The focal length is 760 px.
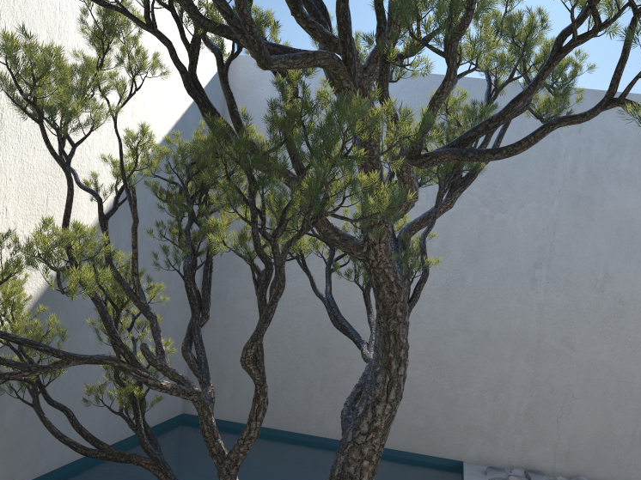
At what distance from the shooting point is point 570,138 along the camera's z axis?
539 centimetres

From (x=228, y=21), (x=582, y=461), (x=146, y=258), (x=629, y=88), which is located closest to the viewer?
(x=629, y=88)

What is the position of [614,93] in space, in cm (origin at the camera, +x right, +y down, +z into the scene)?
(65, -33, 170)

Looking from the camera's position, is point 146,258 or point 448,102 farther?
point 146,258

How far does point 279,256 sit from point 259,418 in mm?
666

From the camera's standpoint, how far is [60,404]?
2.95m

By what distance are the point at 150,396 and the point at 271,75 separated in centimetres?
252

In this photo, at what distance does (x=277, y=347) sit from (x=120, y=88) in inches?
120

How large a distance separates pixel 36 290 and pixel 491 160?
8.09 feet

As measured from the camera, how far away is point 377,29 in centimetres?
219

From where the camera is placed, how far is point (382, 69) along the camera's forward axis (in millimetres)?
2233

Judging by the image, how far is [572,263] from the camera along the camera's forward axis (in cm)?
533

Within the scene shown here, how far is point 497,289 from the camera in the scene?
541cm

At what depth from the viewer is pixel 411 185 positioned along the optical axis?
94.2 inches

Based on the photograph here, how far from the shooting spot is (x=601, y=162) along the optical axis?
535 centimetres

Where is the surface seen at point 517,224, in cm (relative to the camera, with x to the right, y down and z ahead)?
(141, -11, 542)

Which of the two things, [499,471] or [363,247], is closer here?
[363,247]

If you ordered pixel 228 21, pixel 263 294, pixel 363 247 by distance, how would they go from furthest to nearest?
pixel 363 247
pixel 263 294
pixel 228 21

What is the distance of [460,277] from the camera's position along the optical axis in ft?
17.9

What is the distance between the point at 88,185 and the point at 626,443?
4.10 metres

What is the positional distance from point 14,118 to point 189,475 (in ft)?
7.18

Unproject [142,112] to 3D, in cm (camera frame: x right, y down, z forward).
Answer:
(-103, -73, 450)
